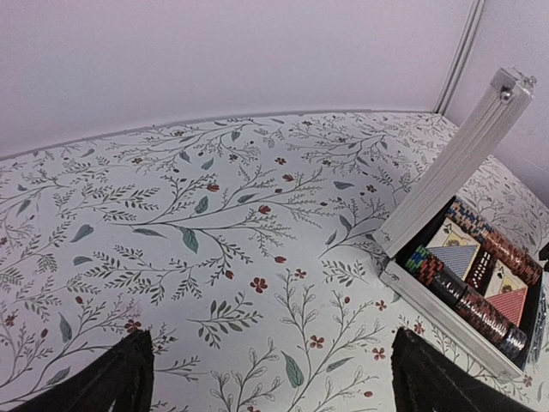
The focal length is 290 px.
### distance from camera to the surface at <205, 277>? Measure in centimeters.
around 27.8cm

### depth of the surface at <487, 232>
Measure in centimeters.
around 32.7cm

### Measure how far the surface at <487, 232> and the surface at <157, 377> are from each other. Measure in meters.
around 0.425m

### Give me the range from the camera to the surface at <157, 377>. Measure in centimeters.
around 19.8cm

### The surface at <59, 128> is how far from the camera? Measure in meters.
around 0.410m

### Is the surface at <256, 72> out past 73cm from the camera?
no

